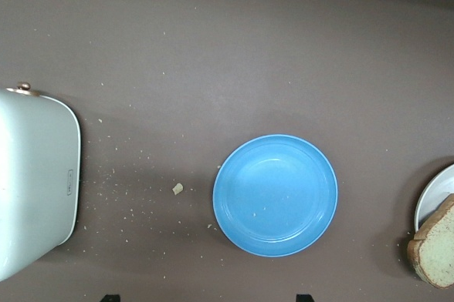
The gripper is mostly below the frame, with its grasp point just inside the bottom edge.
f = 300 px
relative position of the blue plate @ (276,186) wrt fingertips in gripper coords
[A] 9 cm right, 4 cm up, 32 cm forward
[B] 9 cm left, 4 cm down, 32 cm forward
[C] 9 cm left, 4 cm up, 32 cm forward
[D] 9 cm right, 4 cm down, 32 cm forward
A
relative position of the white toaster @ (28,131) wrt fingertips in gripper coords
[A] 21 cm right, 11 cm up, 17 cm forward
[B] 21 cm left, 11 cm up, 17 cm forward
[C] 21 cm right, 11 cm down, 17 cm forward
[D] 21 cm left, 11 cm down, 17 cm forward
B
